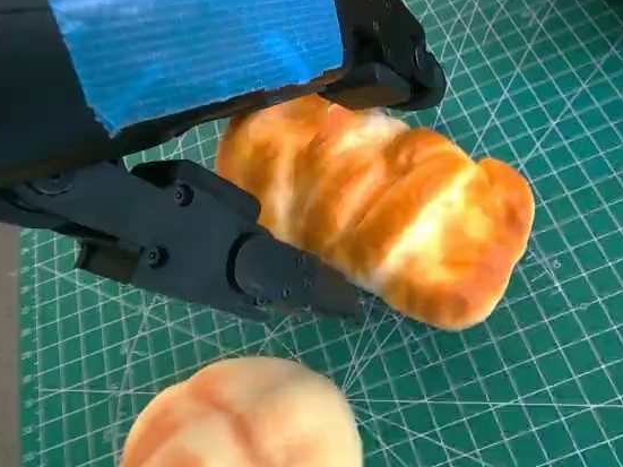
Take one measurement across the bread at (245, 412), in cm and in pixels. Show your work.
Real size ≈ 6.1 cm
Endpoints: (143, 412), (351, 412)
Apparent size = 351 - 143 = 208 px
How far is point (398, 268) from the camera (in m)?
0.129
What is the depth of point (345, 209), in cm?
13.3
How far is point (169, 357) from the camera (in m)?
0.169
